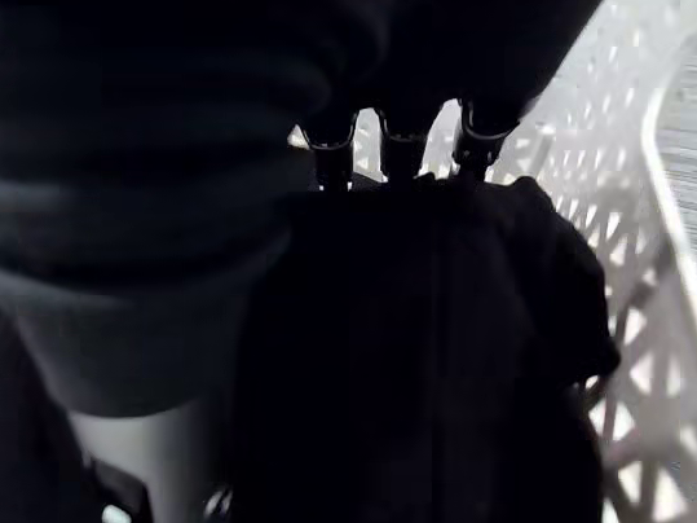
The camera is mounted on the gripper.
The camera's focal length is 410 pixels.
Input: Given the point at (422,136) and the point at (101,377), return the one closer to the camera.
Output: the point at (101,377)
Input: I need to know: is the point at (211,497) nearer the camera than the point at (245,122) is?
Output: no
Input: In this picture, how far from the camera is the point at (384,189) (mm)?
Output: 127 millimeters
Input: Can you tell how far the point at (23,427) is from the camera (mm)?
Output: 78 millimeters
